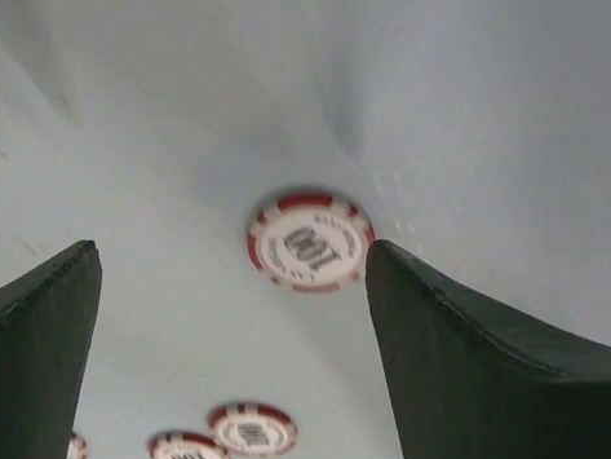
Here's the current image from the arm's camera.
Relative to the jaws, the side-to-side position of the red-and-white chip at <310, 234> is 0.025 m to the right.
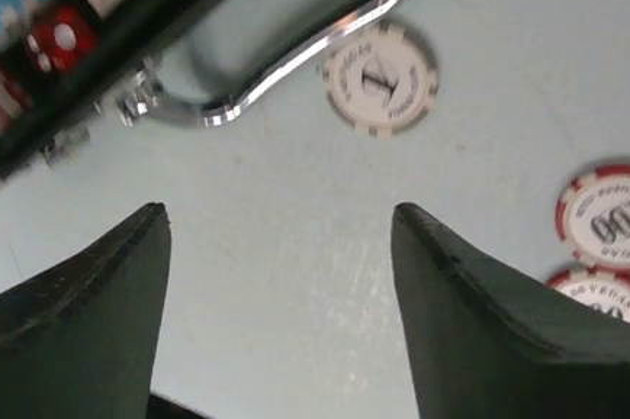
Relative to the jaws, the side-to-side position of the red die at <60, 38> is 0.075 m to the left.
